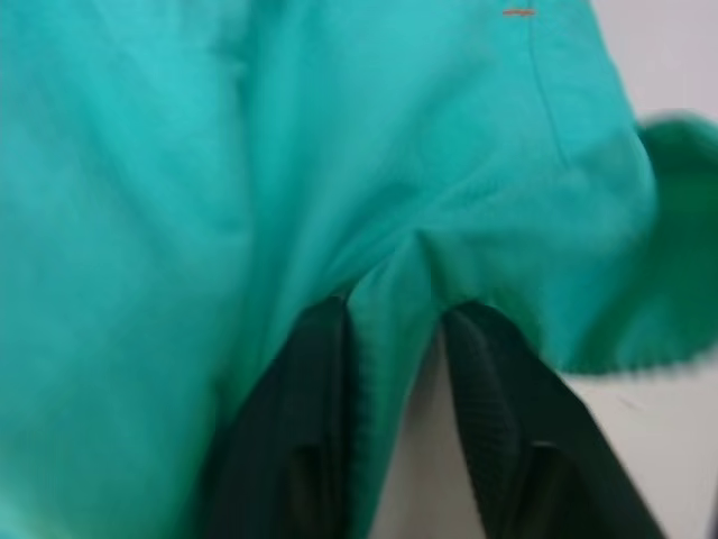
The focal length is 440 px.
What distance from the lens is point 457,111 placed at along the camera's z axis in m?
0.103

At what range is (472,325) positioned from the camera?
0.075m

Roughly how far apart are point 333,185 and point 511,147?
43 millimetres

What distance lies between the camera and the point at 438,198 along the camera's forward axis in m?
0.093

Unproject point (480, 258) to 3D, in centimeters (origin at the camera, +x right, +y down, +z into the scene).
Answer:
(2.4, -0.3, 8.7)

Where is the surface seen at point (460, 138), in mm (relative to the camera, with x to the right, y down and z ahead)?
(23, -30, 100)

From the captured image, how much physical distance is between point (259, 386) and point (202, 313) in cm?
1.8

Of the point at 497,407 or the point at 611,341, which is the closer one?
the point at 497,407

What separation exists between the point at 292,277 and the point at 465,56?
7.2cm

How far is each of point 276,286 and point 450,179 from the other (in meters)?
0.044

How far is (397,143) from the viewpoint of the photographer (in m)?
0.094

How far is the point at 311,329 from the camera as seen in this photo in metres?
0.070

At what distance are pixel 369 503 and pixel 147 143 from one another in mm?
74

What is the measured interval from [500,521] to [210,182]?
0.243 ft

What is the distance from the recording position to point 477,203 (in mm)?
92

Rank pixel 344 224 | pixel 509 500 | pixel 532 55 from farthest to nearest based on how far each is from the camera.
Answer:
pixel 532 55
pixel 344 224
pixel 509 500

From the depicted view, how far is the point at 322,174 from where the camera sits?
0.296ft

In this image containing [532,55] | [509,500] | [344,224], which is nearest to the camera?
[509,500]

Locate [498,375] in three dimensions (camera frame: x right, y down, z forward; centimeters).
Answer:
(2.1, 1.6, 6.7)

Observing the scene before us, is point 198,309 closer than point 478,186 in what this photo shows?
Yes

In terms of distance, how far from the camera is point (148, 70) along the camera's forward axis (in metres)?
0.086

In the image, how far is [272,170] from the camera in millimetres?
89
